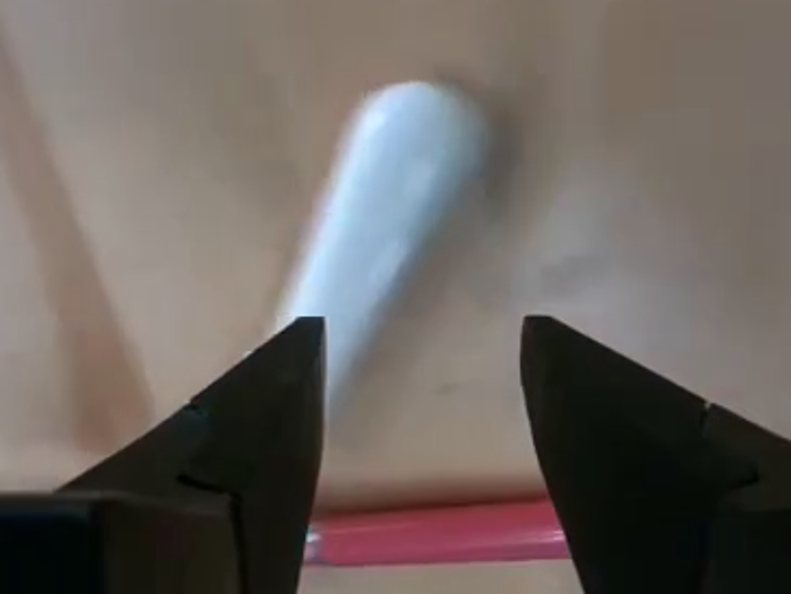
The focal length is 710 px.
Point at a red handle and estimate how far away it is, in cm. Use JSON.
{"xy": [428, 532], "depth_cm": 15.8}
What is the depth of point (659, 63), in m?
0.098
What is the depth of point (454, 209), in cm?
11.6
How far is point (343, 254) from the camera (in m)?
0.120
